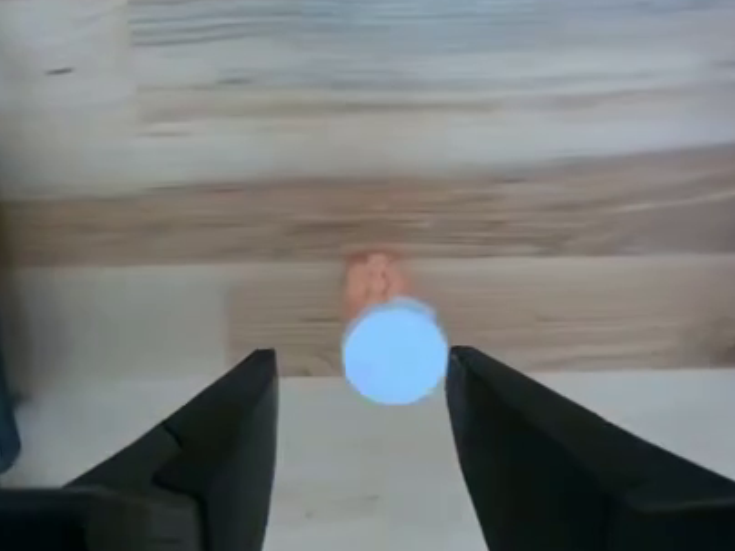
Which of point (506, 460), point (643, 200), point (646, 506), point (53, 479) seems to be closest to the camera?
point (646, 506)

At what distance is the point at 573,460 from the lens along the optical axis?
0.219ft

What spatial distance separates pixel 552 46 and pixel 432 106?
41 mm

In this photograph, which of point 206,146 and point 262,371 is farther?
point 206,146

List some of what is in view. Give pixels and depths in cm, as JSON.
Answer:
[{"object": "orange bottle", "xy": [393, 350], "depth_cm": 15.0}]

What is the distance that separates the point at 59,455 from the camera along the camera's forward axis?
0.738 feet

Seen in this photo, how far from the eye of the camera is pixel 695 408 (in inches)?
9.08

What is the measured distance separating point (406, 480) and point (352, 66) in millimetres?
156

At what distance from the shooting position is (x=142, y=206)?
197 mm

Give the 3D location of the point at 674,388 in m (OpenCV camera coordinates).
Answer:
(0.111, 0.041, 0.228)

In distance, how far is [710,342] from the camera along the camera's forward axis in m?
0.223

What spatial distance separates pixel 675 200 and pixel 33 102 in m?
0.217

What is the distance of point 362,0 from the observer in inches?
7.17

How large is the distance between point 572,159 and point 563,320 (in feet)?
0.187

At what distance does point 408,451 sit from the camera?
0.231m

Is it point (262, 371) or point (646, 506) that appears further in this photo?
point (262, 371)

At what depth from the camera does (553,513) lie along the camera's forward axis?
71 millimetres

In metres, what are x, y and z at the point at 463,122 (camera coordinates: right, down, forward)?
(0.030, -0.050, 0.195)
